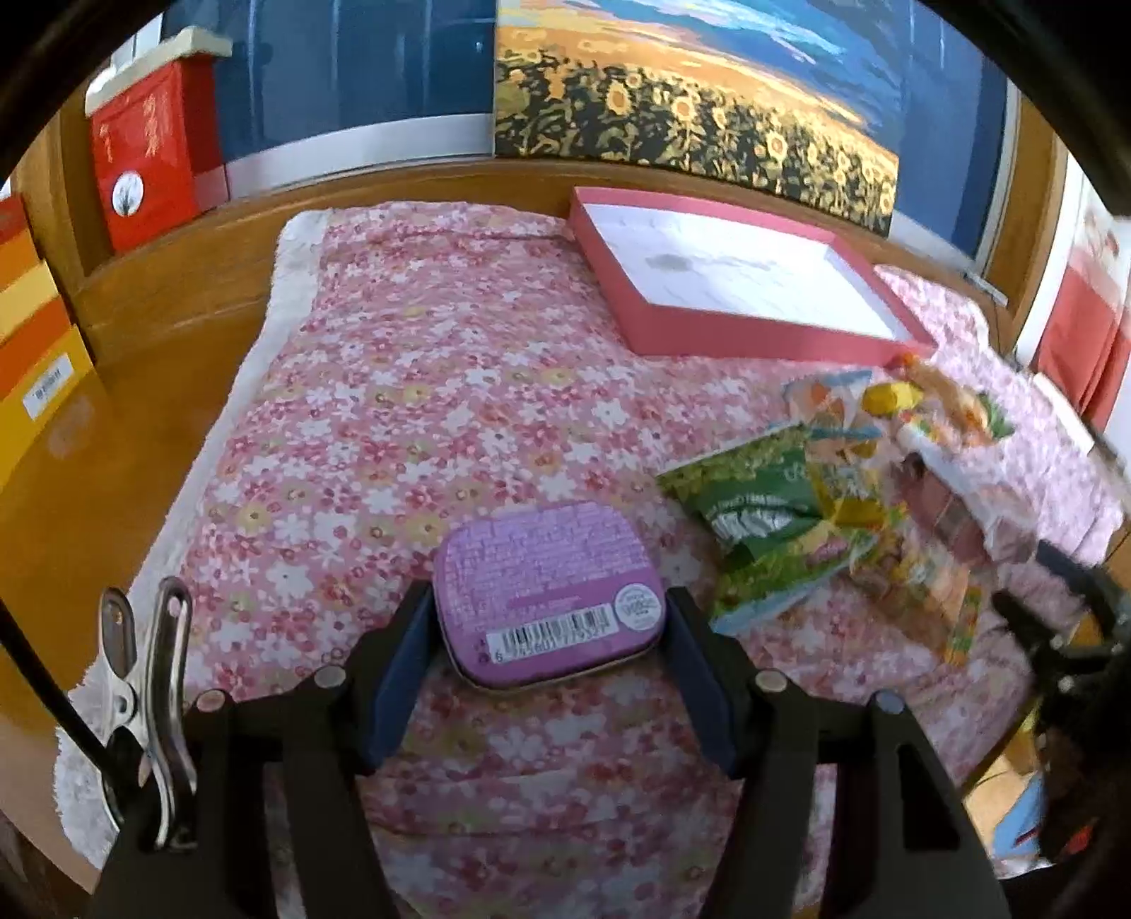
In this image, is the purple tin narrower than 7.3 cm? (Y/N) Y
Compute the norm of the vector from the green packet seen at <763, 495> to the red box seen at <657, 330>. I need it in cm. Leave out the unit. 10.5
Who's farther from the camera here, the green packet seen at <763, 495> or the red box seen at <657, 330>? red box
